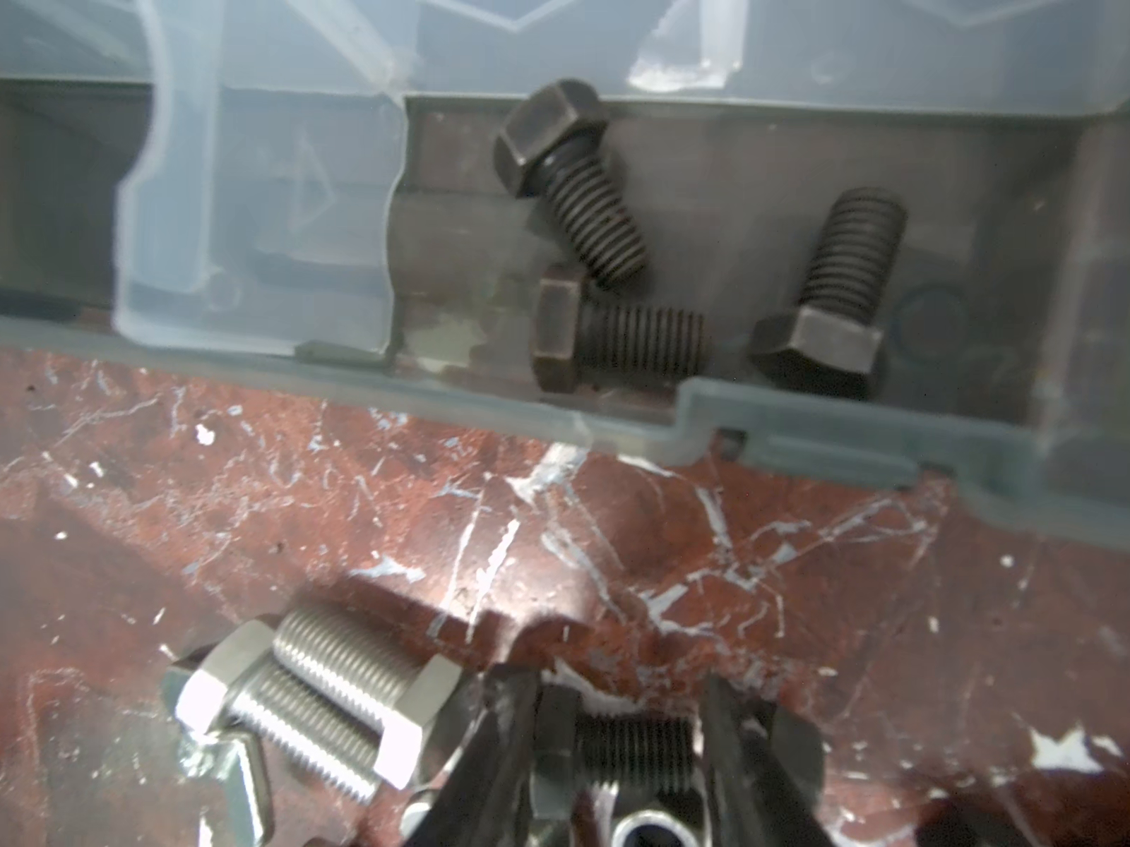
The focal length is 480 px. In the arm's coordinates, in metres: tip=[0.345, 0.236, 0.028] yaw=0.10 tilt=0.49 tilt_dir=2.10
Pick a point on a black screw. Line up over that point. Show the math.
Black screw: at (585, 333)
Where the gripper would land: (624, 650)
Error right in the image ≈ -0.003 m
Error up in the image ≈ 0.067 m
Image right, in the arm's axes = (cos(yaw), sin(yaw)) = (cos(0.10), sin(0.10)) = (0.995, 0.100)
Image up, in the arm's axes = (-sin(yaw), cos(yaw)) = (-0.100, 0.995)
Move = error right × image right + error up × image up = -0.003 × (0.995, 0.100) + 0.067 × (-0.100, 0.995) = (-0.010, 0.066) m
Target = tip + move = (0.345, 0.236) + (-0.010, 0.066) = (0.335, 0.302) m
Length of the move = √((-0.010)² + 0.066²) = 0.067 m
Lined up before moving (within 0.02 m)? 0.067 ≥ 0.02, so no
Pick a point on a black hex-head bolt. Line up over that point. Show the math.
Black hex-head bolt: at (547, 163)
Where the gripper would land: (624, 650)
Error right in the image ≈ -0.010 m
Error up in the image ≈ 0.097 m
Image right, in the arm's axes = (cos(yaw), sin(yaw)) = (cos(0.10), sin(0.10)) = (0.995, 0.100)
Image up, in the arm's axes = (-sin(yaw), cos(yaw)) = (-0.100, 0.995)
Move = error right × image right + error up × image up = -0.010 × (0.995, 0.100) + 0.097 × (-0.100, 0.995) = (-0.020, 0.096) m
Target = tip + move = (0.345, 0.236) + (-0.020, 0.096) = (0.325, 0.332) m
Length of the move = √((-0.020)² + 0.096²) = 0.098 m
Lined up before moving (within 0.02 m)? 0.098 ≥ 0.02, so no
